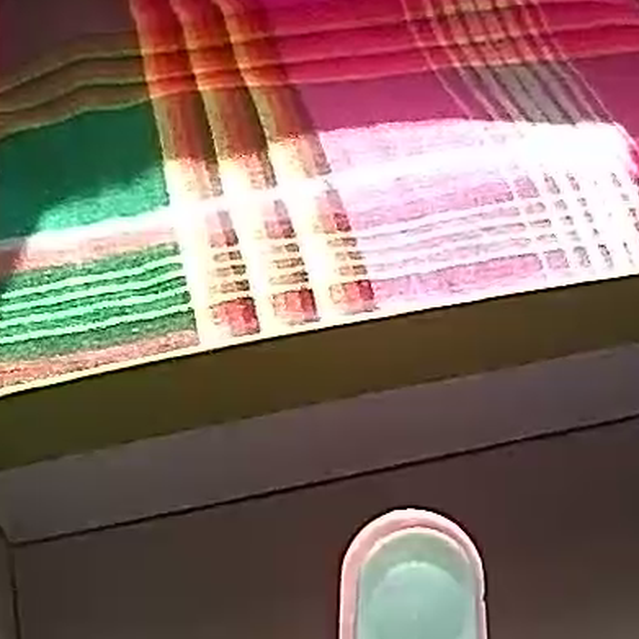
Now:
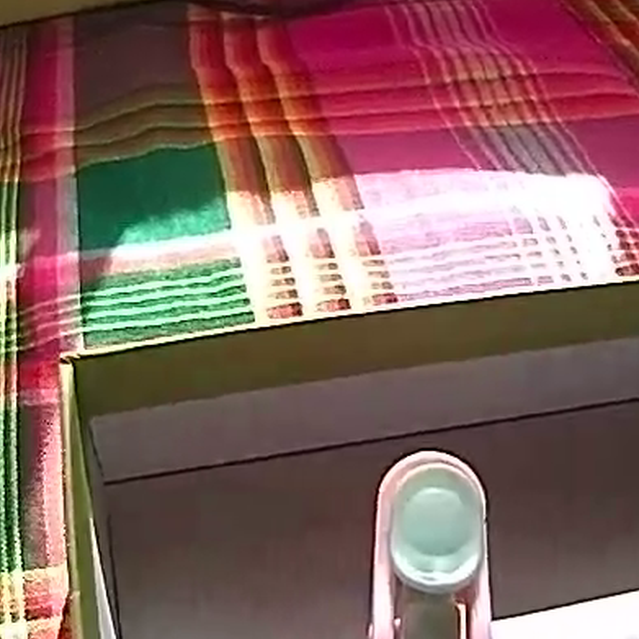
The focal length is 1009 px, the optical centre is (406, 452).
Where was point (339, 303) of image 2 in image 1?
[299, 295]
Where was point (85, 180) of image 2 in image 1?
[1, 153]
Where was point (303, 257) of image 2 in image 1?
[255, 237]
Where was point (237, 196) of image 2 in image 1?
[178, 165]
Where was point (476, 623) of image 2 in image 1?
out of view
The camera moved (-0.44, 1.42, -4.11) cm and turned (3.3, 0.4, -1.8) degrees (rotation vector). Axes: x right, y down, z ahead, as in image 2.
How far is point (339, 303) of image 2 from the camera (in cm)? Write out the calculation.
In image 1: (299, 295)
Lens distortion: small
With the camera's turn undone = (299, 295) rotated by (-3.3, -0.4, 1.8) degrees = (297, 351)
Shift in y = 351 - 303 = 48 px
Pixels from centre = 351 - 452 = -101 px
Depth = (focal length * move down - pixels from centre * move ahead) / shift = (1009 * 1.42 - (-101) * (-4.11)) / 48 = (1432.78 - 415.11) / 48 = 1017.67 / 48 = 21.2 cm
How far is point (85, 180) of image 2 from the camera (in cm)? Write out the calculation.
In image 1: (1, 153)
Lens distortion: too large to triangulate
Depth by eye ~ 23.7 cm
